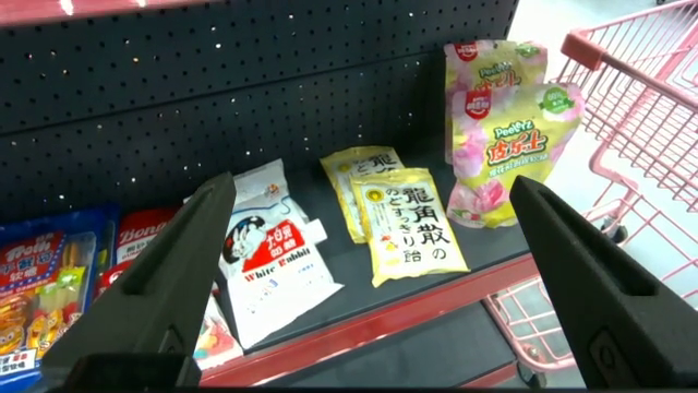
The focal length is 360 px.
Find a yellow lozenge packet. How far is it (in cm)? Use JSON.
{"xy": [412, 243], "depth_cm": 48.2}
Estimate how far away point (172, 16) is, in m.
0.402
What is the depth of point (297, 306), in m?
0.435
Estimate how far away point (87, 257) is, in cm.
46.0
